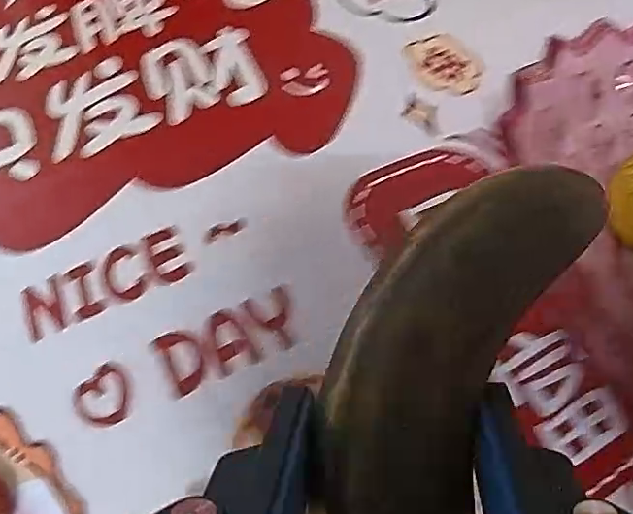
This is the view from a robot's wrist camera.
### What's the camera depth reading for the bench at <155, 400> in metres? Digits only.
0.265

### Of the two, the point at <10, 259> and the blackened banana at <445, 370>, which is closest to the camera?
blackened banana at <445, 370>

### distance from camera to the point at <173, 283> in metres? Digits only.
0.294

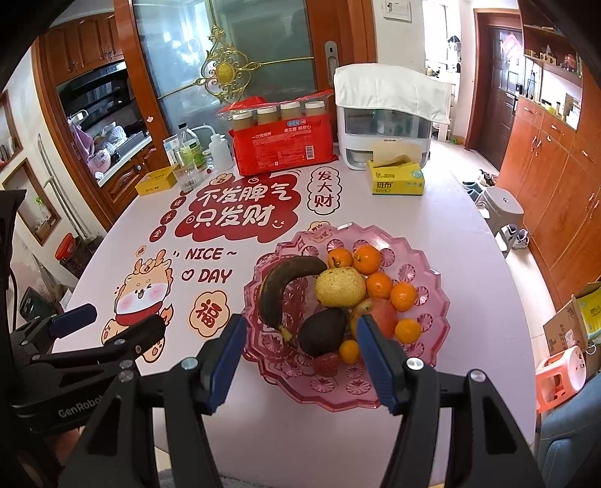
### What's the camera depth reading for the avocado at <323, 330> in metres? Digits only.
0.274

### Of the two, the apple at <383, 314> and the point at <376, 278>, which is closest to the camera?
apple at <383, 314>

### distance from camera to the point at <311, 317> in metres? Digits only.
0.295

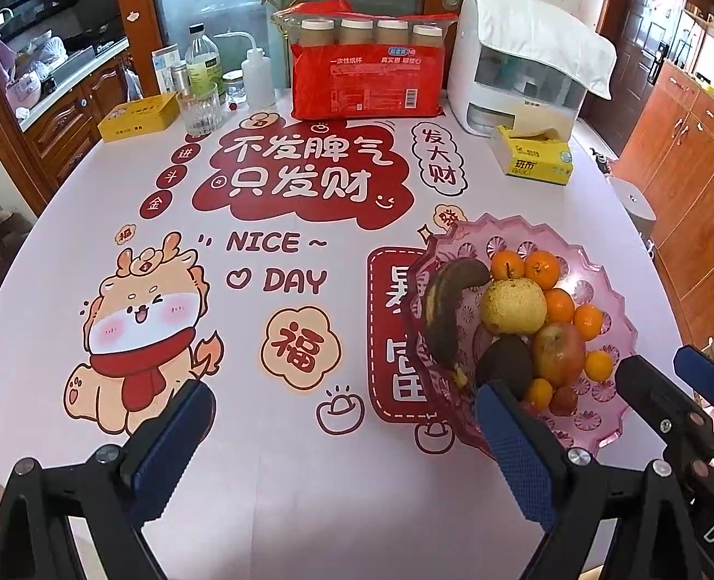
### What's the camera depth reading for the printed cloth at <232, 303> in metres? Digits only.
0.358

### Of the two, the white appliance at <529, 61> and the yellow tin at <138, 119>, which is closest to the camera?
white appliance

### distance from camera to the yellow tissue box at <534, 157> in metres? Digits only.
0.481

